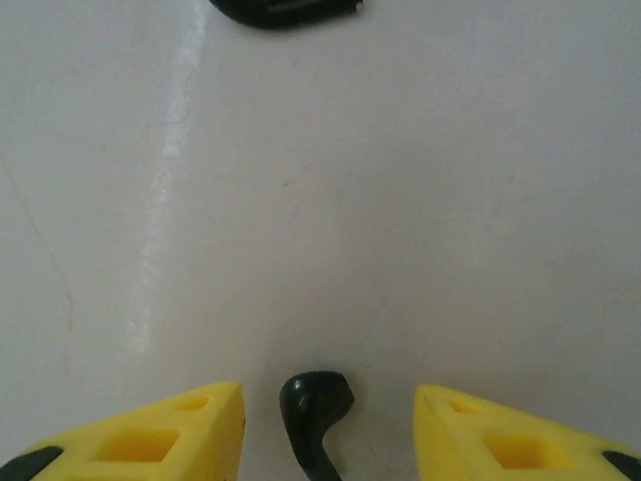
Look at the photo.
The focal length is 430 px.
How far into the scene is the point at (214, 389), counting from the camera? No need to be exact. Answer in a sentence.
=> Along the camera's viewing axis, the point at (214, 389) is 8 cm out.
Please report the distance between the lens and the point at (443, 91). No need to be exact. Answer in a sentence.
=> In camera coordinates, the point at (443, 91) has a depth of 9 cm.
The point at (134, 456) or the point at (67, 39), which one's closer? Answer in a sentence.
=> Between the point at (67, 39) and the point at (134, 456), the one closer to the camera is the point at (134, 456).
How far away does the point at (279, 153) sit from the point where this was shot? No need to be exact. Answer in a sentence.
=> Measured from the camera, the point at (279, 153) is 10 cm away.
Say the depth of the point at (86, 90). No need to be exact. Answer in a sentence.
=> The camera is separated from the point at (86, 90) by 10 cm.
